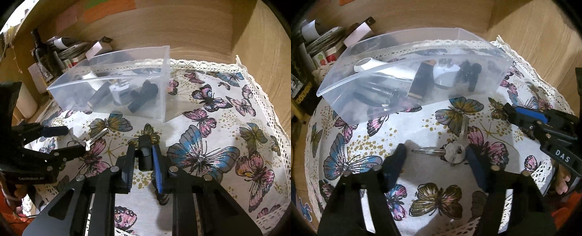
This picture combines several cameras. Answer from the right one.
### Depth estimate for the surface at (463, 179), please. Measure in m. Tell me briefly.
The range from the camera to the surface at (463, 179) is 0.11m.

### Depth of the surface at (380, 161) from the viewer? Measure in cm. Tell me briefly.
The surface at (380, 161) sits 11cm from the camera.

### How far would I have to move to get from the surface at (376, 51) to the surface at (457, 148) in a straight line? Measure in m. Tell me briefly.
Straight-line distance, the surface at (376, 51) to the surface at (457, 148): 0.26m.

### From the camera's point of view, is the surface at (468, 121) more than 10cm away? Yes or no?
yes

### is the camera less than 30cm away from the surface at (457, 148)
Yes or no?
yes

